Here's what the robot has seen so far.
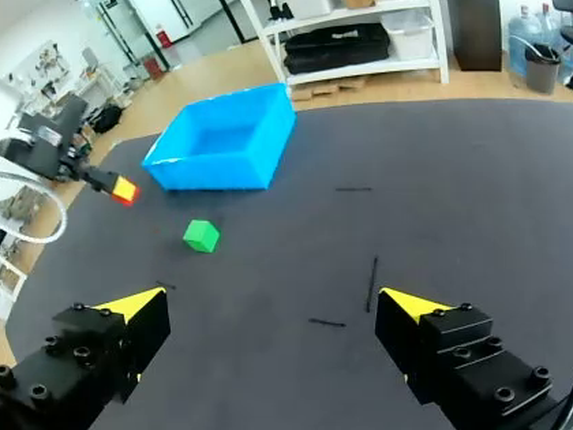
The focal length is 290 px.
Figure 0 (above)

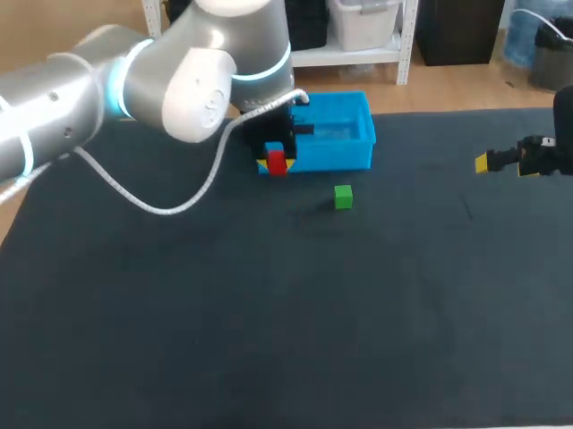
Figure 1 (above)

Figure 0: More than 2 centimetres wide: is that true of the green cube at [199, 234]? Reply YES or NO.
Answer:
YES
